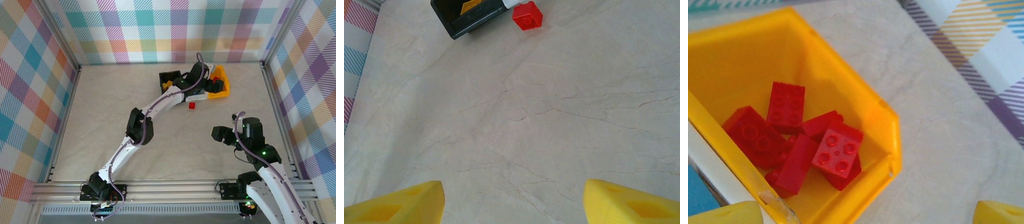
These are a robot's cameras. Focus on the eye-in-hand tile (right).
| end effector tip to the yellow-orange bin at pixel (751,59) distance (mm) | 165 |
